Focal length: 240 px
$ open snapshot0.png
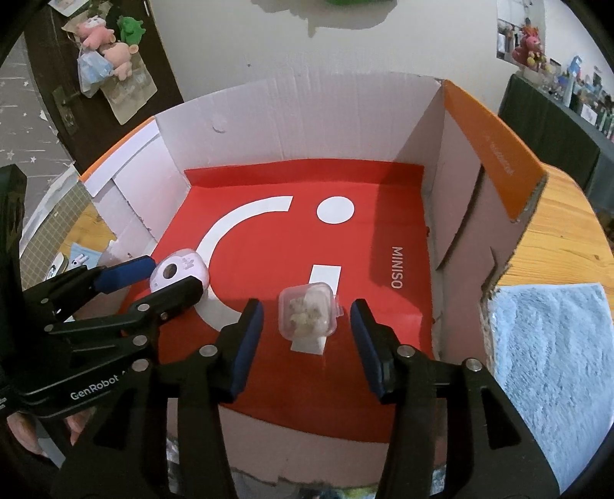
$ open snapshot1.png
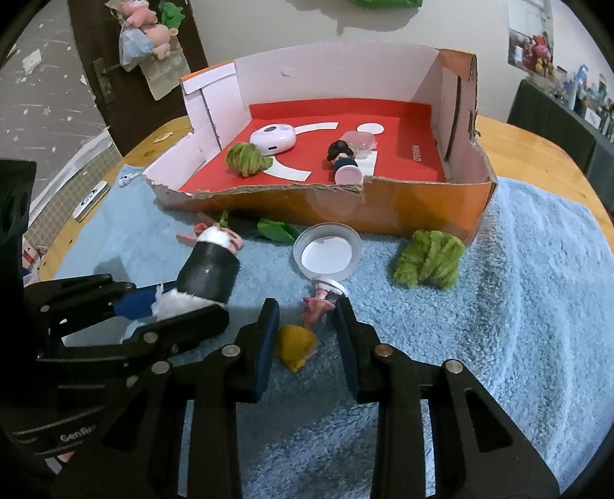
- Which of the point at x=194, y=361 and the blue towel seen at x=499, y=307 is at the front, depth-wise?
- The blue towel seen at x=499, y=307
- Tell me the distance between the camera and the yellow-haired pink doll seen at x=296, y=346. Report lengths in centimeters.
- About 10.9cm
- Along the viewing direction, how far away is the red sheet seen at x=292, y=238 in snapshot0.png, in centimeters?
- About 19.1cm
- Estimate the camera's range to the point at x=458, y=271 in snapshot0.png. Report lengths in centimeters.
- About 11.8cm
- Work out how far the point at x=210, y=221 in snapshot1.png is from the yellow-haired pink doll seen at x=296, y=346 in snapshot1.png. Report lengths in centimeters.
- About 11.9cm
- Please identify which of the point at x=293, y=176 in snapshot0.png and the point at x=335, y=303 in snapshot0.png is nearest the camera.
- The point at x=335, y=303 in snapshot0.png
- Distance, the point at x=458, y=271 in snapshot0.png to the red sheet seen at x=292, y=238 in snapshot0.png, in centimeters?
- About 12.6cm
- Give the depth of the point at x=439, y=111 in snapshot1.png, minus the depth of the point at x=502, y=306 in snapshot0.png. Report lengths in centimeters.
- 10.1cm
